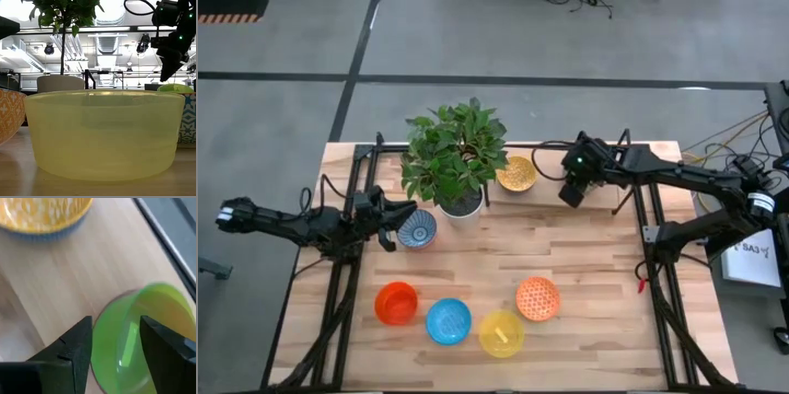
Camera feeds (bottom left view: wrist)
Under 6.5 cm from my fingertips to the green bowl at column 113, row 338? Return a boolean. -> true
